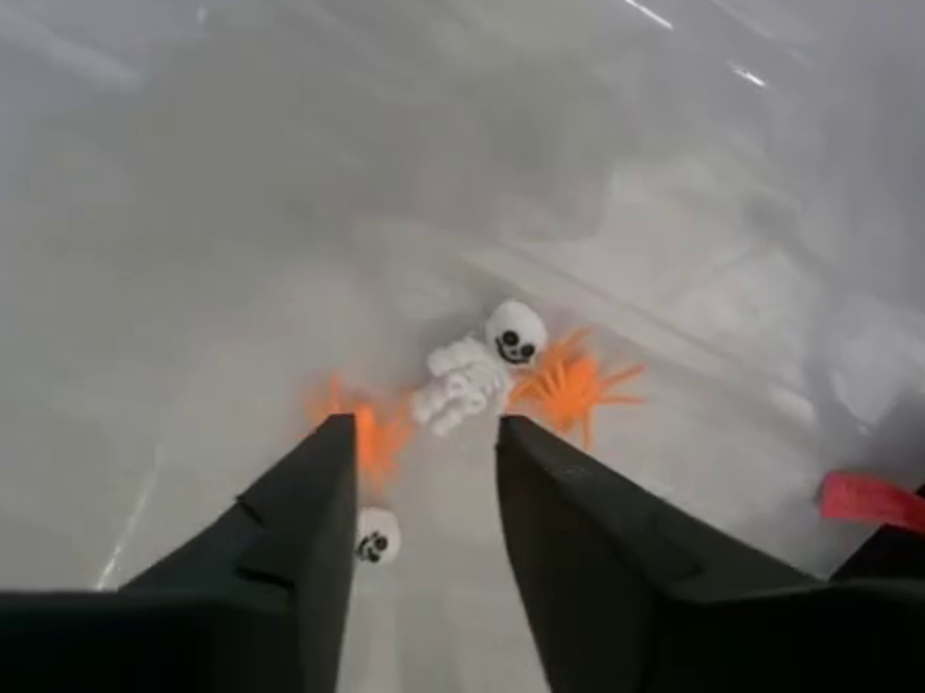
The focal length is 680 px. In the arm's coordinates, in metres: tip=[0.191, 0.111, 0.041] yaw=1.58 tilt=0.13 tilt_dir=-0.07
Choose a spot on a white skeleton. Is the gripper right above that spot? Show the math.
White skeleton: pixel (476, 365)
Going straight down, the gripper lands at: (429, 323)
Error right in the picture: about 0.011 m
Error up in the picture: about -0.011 m
Picture right, in the arm's axes = (cos(yaw), sin(yaw)) = (cos(1.58), sin(1.58)) = (-0.009, 1.000)
Picture up, in the arm's axes = (-sin(yaw), cos(yaw)) = (-1.000, -0.009)
Move = error right * picture right + error up * picture up = 0.011 * (-0.009, 1.000) + (-0.011) * (-1.000, -0.009) = (0.011, 0.011) m
Target = tip + move = (0.191, 0.111) + (0.011, 0.011) = (0.202, 0.122) m
Distance to move = sqrt(0.011^2 + 0.011^2) = 0.016 m
Lined up (within 0.02 m)? 0.016 < 0.02, so yes
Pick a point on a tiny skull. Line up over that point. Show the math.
Tiny skull: pixel (377, 534)
Going straight down, the gripper lands at: (429, 323)
Error right in the picture: about -0.012 m
Error up in the picture: about -0.056 m
Picture right, in the arm's axes = (cos(yaw), sin(yaw)) = (cos(1.58), sin(1.58)) = (-0.009, 1.000)
Picture up, in the arm's axes = (-sin(yaw), cos(yaw)) = (-1.000, -0.009)
Move = error right * picture right + error up * picture up = -0.012 * (-0.009, 1.000) + (-0.056) * (-1.000, -0.009) = (0.056, -0.011) m
Target = tip + move = (0.191, 0.111) + (0.056, -0.011) = (0.247, 0.100) m
Distance to move = sqrt(0.056^2 + (-0.011)^2) = 0.057 m
Lined up before moving (within 0.02 m)? 0.057 >= 0.02, so no
